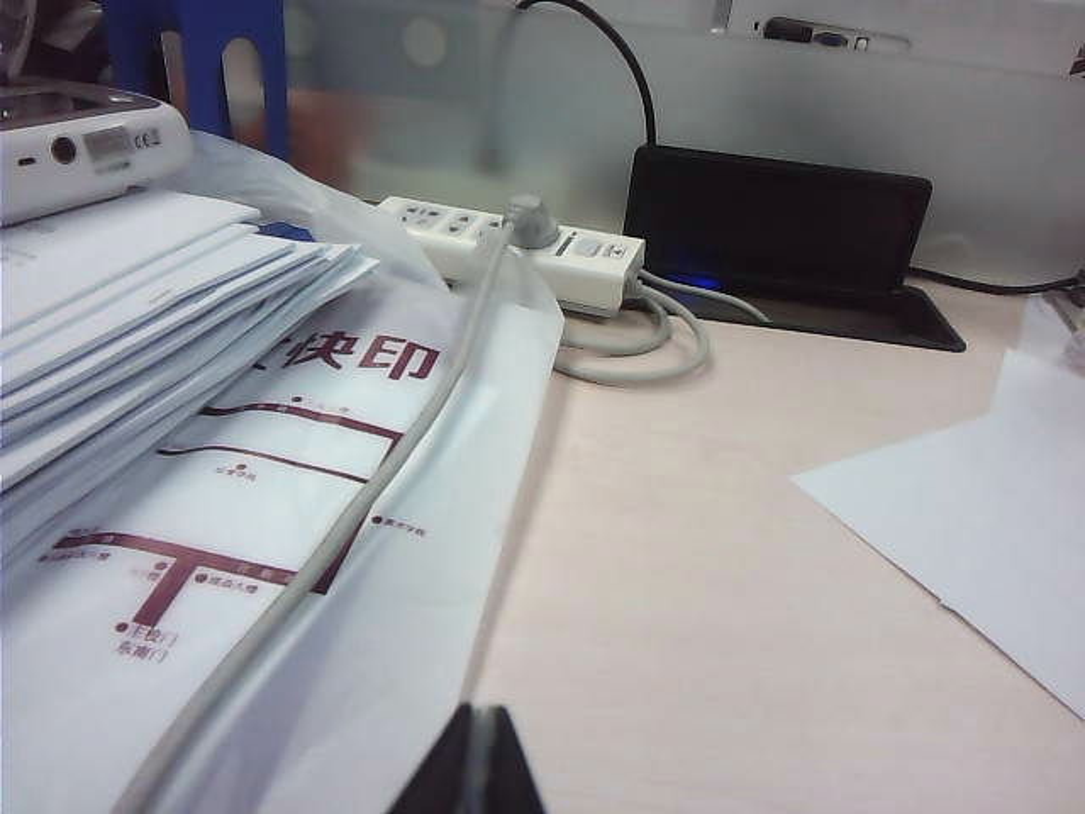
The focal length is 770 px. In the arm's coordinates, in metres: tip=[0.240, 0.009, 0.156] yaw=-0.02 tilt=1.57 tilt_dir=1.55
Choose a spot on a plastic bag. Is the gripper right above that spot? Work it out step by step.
Plastic bag: at (221, 507)
Where the gripper would land: below the image
Gap right in the image ~ -0.117 m
Gap up in the image ~ 0.177 m
Image right, in the arm's axes = (cos(yaw), sin(yaw)) = (cos(-0.02), sin(-0.02)) = (1.000, -0.020)
Image up, in the arm's axes = (-sin(yaw), cos(yaw)) = (0.020, 1.000)
Move = gap right * image right + gap up * image up = -0.117 * (1.000, -0.020) + 0.177 * (0.020, 1.000) = (-0.113, 0.179) m
New position = tip + move = (0.240, 0.009) + (-0.113, 0.179) = (0.127, 0.188) m
Length of the move = sqrt((-0.113)**2 + 0.179**2) = 0.212 m
Lined up (within 0.02 m)? 0.212 >= 0.02, so no
